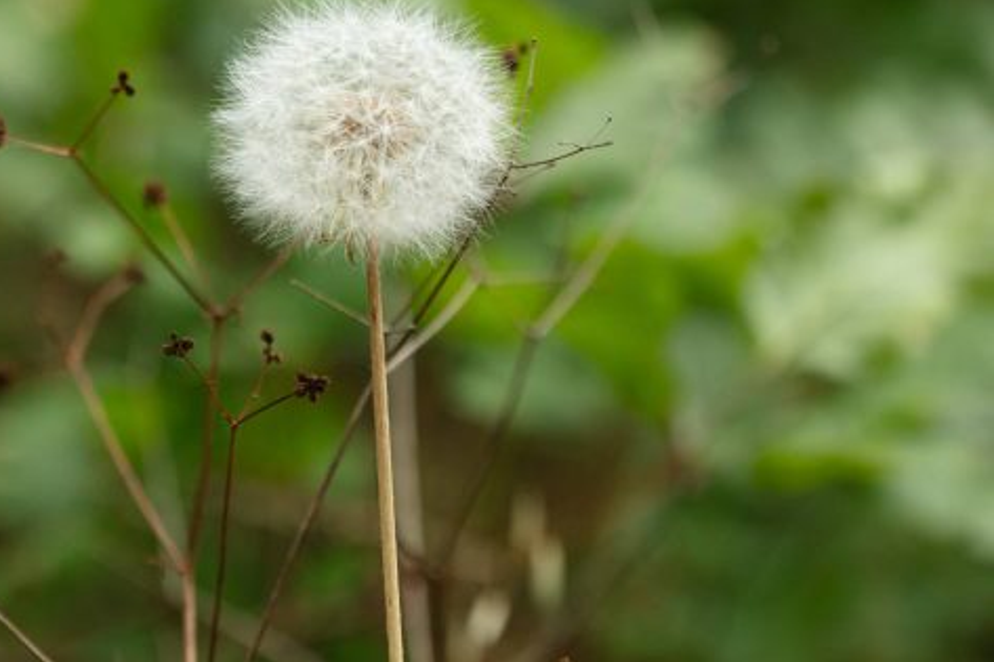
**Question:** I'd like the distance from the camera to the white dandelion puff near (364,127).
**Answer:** 14.4 inches

